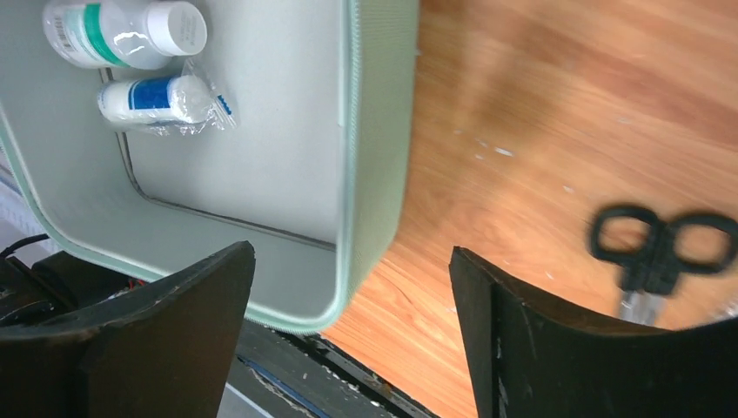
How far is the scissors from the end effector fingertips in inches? 6
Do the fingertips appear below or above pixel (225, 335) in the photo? above
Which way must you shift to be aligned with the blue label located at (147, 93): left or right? left
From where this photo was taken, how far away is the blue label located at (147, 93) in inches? 9
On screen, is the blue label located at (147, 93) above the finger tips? yes
